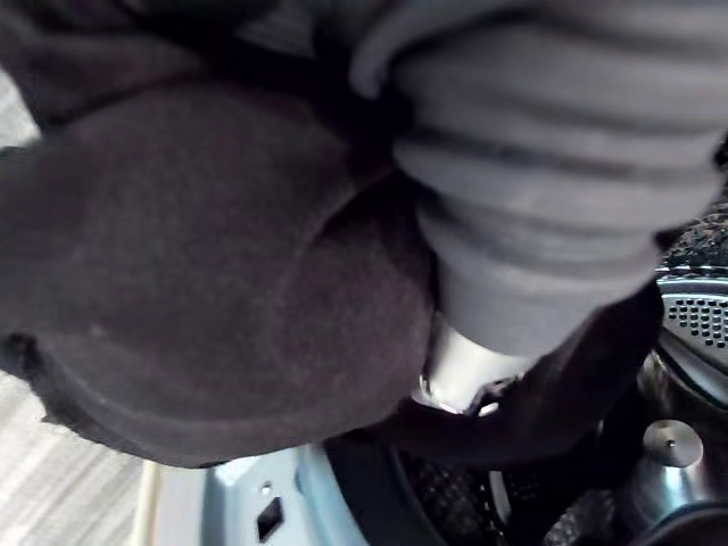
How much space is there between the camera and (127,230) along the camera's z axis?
2.49 inches

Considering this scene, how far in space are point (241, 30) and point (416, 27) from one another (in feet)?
0.092

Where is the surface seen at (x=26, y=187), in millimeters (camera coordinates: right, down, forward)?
(-49, -13, 48)

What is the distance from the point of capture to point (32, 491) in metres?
0.602

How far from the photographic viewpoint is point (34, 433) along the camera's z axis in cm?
58.3

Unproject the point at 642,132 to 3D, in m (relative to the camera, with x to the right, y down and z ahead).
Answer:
(0.033, -0.019, 0.042)

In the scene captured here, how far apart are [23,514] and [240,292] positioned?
3.031ft

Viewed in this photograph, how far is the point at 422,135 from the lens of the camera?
2.11 inches

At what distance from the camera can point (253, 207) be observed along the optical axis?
53mm

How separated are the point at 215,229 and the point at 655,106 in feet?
0.196

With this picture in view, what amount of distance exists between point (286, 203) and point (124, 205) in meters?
0.037

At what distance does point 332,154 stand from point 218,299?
0.031 m

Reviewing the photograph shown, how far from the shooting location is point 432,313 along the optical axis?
69 mm

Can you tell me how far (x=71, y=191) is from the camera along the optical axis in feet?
0.163

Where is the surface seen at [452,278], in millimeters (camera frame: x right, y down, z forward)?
(14, -1, 61)

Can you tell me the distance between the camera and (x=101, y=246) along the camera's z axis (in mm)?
52

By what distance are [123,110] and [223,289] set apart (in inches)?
1.20

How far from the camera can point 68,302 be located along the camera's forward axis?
1.95 inches
